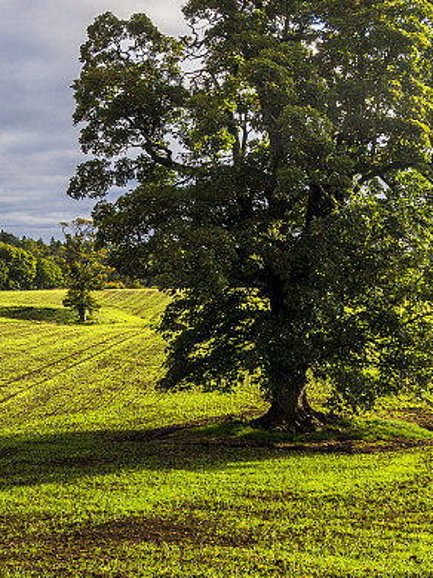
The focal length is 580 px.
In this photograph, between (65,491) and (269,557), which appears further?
(65,491)

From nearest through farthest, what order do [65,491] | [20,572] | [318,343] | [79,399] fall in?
[20,572]
[65,491]
[318,343]
[79,399]

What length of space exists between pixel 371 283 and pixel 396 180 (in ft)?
12.6

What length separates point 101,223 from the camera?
65.6 feet

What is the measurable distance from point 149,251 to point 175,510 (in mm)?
8461

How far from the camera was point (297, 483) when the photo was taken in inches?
656

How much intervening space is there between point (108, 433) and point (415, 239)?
1408cm

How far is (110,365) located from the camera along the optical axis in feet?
148

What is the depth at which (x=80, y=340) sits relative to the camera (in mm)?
61940

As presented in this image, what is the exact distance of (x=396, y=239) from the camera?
19039 mm

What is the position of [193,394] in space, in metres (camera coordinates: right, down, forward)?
(-1.07, 5.42, 31.55)

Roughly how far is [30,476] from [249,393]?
1472cm

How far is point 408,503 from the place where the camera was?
1488 cm

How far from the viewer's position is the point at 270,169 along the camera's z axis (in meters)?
18.9

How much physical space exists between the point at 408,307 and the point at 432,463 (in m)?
5.31

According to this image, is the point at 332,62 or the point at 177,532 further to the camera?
the point at 332,62

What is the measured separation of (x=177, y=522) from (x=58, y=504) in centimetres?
347

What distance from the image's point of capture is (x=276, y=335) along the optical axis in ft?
64.8

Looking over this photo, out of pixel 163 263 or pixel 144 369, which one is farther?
pixel 144 369

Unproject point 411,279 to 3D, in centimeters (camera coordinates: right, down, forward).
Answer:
(689, -38, 1984)

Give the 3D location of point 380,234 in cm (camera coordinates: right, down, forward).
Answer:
(560, -188, 1914)

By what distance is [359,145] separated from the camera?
19.8 m

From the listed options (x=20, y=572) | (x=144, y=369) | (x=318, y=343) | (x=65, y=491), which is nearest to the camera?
(x=20, y=572)
